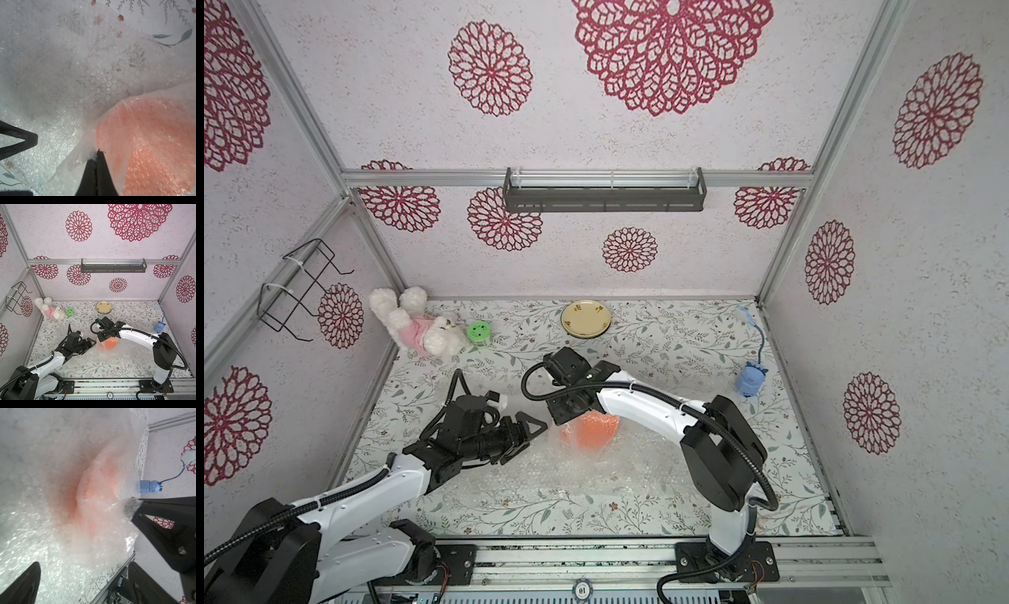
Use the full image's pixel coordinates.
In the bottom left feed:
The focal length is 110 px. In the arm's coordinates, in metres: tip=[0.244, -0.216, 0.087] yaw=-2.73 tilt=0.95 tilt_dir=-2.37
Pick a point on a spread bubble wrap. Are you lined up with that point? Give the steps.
Spread bubble wrap: pixel (4, 535)
Where the gripper would land if lowered vertically: (38, 540)
Gap right in the picture ≈ -0.035 m
Gap up in the picture ≈ 0.019 m
Picture right, in the arm's axes = (cos(yaw), sin(yaw)) = (cos(-2.73), sin(-2.73)) = (-0.916, -0.400)
Picture up, in the arm's axes = (-sin(yaw), cos(yaw)) = (0.400, -0.916)
Move = gap right × picture right + gap up × picture up = -0.035 × (-0.916, -0.400) + 0.019 × (0.400, -0.916) = (0.040, -0.003) m
New position = tip + move = (0.244, -0.216) + (0.040, -0.003) = (0.284, -0.219) m
Length of the move = √(0.040² + (-0.003)²) = 0.040 m
Lined up (within 0.02 m)? 0.040 ≥ 0.02, so no
